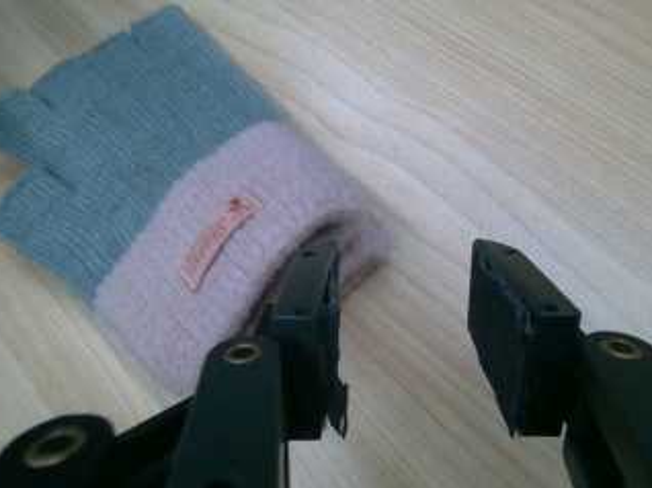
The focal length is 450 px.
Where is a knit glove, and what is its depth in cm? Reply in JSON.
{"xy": [171, 197], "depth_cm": 14.1}
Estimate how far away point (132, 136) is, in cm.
18.2
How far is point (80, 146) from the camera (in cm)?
18.0
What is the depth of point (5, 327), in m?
0.17
